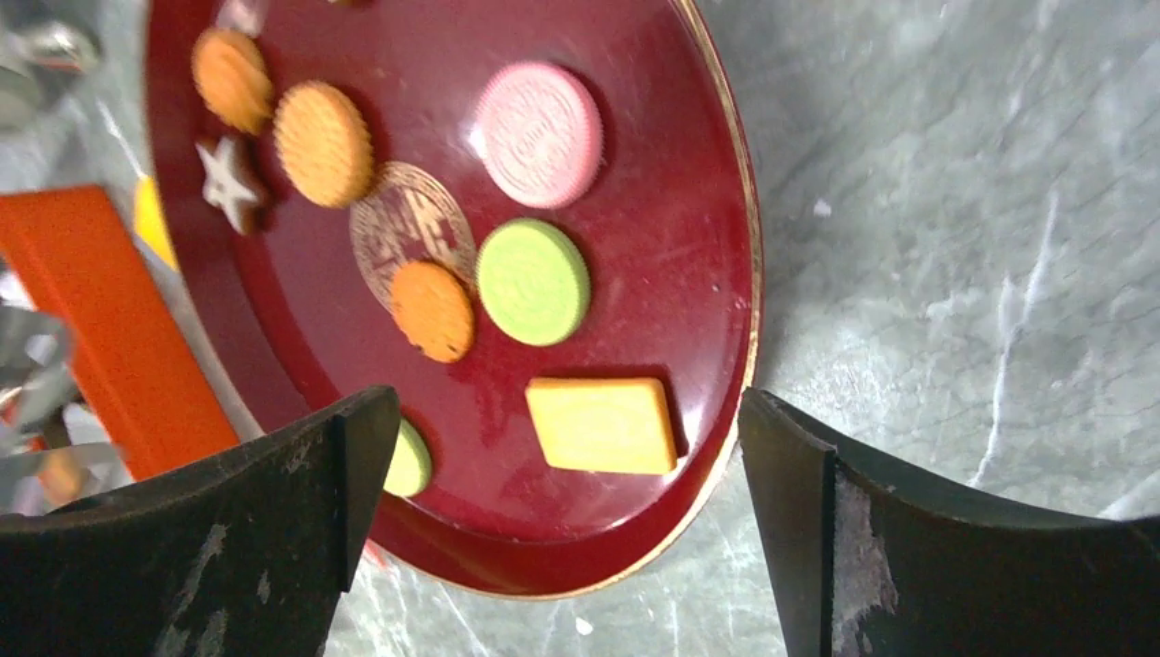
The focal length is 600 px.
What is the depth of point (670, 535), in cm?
19.4
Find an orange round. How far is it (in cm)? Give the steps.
Location: (432, 315)
Edges: (401, 267), (466, 354)
Size in the image = √((466 - 401)² + (354 - 267)²) = 109 px
True size ≈ 4.5 cm
Depth = focal length × true size / size in the image = 600 × 4.5 / 109 = 24.8 cm
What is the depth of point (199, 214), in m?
0.302
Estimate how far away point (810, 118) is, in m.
0.158
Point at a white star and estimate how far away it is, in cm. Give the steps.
Location: (227, 192)
Edges: (212, 153), (250, 231)
Size in the image = √((250 - 212)² + (231 - 153)²) = 87 px
True size ≈ 3.9 cm
Depth = focal length × true size / size in the image = 600 × 3.9 / 87 = 26.9 cm
